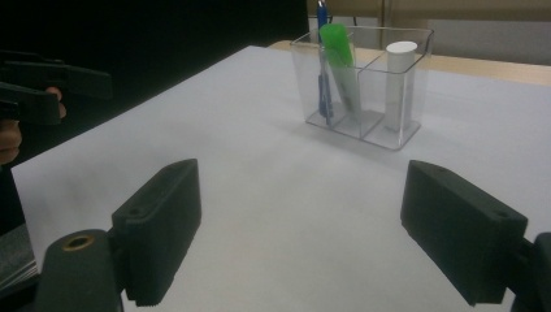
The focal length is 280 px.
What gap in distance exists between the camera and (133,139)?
1.406 ft

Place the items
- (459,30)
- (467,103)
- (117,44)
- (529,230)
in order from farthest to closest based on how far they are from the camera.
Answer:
(459,30)
(117,44)
(467,103)
(529,230)

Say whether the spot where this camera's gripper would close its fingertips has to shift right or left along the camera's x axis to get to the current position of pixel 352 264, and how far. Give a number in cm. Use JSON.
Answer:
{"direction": "right", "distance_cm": 4.9}

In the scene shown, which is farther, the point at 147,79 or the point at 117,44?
the point at 147,79

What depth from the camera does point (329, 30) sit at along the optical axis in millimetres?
261

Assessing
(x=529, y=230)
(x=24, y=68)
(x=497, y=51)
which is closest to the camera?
(x=529, y=230)

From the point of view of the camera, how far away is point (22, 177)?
40.9 cm

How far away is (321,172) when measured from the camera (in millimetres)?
290

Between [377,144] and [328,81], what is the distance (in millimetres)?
86

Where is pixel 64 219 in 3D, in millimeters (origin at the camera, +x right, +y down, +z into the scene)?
(-239, 72, 317)

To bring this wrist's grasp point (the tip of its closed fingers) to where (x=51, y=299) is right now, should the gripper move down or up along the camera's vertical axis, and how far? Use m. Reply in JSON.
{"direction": "down", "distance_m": 0.017}

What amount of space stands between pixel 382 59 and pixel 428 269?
197mm

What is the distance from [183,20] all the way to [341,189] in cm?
54.8

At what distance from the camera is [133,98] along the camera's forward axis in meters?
0.560

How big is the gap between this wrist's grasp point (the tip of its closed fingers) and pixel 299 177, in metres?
0.180

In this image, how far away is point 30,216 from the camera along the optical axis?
1.097 ft

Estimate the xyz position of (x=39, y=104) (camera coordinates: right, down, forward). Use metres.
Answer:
(-0.169, -0.037, 0.201)

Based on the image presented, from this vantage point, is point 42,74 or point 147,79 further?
point 147,79

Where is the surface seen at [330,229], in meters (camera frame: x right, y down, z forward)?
(0.046, 0.061, 0.235)

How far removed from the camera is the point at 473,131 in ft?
0.945

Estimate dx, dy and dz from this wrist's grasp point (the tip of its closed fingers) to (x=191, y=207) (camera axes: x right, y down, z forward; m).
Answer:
(-0.034, 0.009, -0.026)

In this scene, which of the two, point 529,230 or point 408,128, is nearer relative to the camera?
point 529,230

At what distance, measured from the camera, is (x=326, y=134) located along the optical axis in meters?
0.338

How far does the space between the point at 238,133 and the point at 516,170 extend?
295mm

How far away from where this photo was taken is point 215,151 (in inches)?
14.13

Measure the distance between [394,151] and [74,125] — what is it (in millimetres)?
521

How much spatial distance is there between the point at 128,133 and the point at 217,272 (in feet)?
1.049
